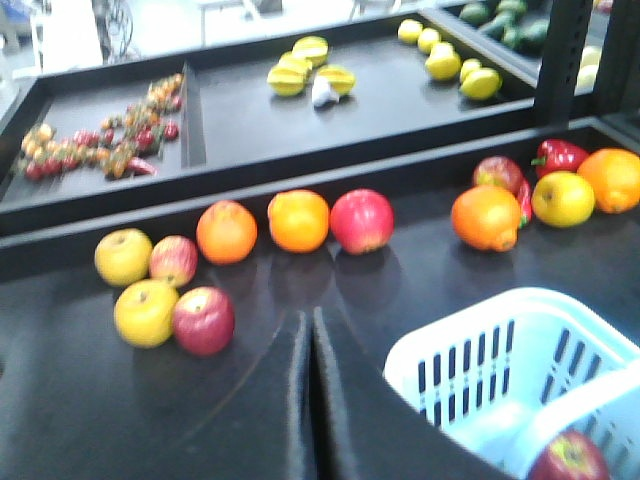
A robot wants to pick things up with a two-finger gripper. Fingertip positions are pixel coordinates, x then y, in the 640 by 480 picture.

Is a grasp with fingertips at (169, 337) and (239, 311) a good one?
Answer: Yes

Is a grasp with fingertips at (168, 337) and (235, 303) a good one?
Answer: Yes

